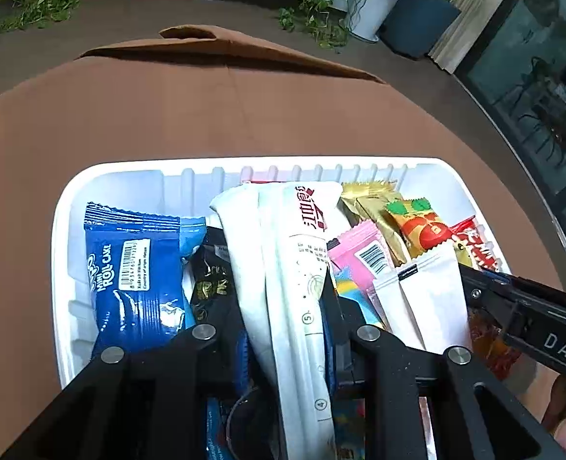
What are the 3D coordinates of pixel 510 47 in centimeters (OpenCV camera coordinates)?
(204.4, -156.7, 170.6)

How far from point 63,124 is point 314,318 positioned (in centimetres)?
22.3

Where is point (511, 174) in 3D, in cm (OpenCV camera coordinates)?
(161.0, -34.9, 163.6)

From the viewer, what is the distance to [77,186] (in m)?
0.132

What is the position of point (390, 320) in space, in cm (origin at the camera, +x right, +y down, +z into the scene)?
(5.7, 4.9, 14.8)

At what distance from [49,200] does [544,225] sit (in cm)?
242.5

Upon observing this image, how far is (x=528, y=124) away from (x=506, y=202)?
253.8cm

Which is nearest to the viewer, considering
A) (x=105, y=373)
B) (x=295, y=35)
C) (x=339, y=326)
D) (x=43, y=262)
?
(x=105, y=373)

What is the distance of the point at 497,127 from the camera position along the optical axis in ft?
6.606

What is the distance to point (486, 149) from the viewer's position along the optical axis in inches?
65.20

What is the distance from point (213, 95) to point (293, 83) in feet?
0.307

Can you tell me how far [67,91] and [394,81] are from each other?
6.233ft

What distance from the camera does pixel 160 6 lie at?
134.3 cm

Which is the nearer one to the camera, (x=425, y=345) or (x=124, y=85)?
(x=425, y=345)

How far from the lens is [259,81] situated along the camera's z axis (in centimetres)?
27.0

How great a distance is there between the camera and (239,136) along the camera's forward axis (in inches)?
8.86

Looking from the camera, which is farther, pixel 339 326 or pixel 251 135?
pixel 251 135

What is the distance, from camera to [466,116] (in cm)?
180.7

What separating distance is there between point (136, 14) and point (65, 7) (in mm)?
494

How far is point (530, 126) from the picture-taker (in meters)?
1.838

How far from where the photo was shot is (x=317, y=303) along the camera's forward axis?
9.6cm

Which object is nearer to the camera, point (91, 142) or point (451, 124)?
point (91, 142)

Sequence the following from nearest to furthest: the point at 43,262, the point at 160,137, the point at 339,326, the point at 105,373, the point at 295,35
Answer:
the point at 105,373, the point at 339,326, the point at 43,262, the point at 160,137, the point at 295,35
